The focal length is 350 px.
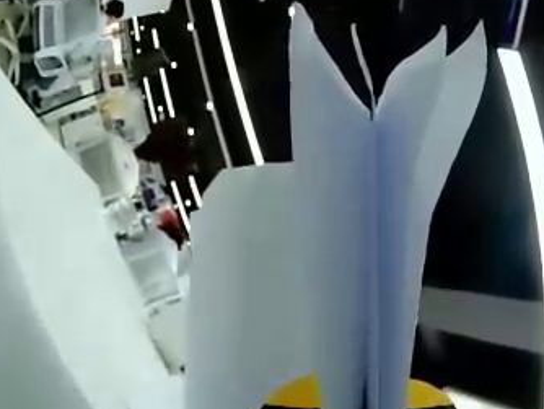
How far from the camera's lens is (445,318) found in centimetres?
271.3

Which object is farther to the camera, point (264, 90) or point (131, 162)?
point (264, 90)

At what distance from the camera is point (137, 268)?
2.516 metres

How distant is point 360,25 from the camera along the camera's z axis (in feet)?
8.285

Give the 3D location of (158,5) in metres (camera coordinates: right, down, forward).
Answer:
(-2.363, -3.689, 5.516)

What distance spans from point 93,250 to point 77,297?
234 millimetres

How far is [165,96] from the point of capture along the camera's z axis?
646.0 cm

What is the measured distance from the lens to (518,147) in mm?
1734

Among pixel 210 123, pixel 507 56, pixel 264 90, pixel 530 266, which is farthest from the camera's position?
pixel 210 123

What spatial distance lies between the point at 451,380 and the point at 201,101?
5.639 meters

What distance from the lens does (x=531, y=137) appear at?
4.424ft

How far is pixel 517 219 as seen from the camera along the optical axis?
1.876 m

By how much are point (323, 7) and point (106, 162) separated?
2.259 metres

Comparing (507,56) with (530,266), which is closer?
(507,56)

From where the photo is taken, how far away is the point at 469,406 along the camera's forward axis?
249.1cm

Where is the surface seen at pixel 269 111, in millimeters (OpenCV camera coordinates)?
(-55, -1114, 4060)

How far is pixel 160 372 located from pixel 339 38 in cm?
294.5

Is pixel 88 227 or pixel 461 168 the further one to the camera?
pixel 461 168

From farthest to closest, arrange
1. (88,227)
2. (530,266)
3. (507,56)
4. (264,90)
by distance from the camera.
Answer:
(264,90), (530,266), (507,56), (88,227)

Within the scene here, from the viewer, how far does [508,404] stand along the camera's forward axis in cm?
222.9

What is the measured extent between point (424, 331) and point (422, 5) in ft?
10.756

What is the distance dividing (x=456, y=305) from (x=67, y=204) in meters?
2.979

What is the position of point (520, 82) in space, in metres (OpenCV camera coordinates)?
(1.191, -0.634, 1.295)
